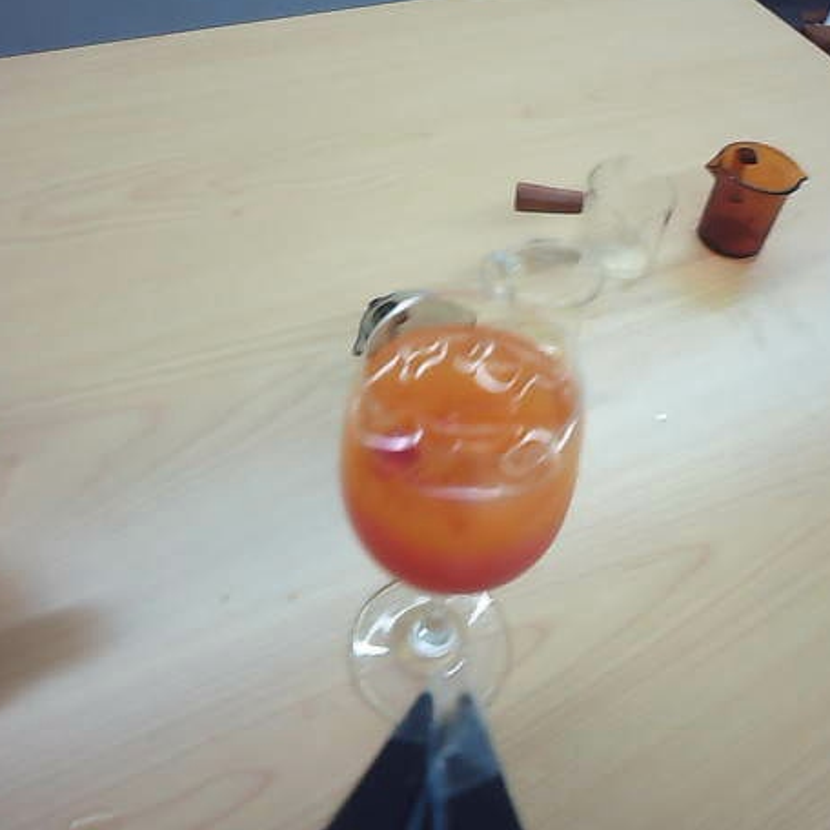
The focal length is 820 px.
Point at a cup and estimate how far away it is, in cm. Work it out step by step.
Position in the image: (754, 175)
Endpoints: (708, 246), (772, 147)
Apparent span = sqrt((772 - 708)^2 + (246 - 147)^2) = 118 px
Physical span ≈ 8.2 cm
Distance = focal length * physical span / apparent span = 820 * 8.2 / 118 = 57.0 cm
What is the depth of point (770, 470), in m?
0.482
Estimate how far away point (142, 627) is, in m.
0.375
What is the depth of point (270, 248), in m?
0.540
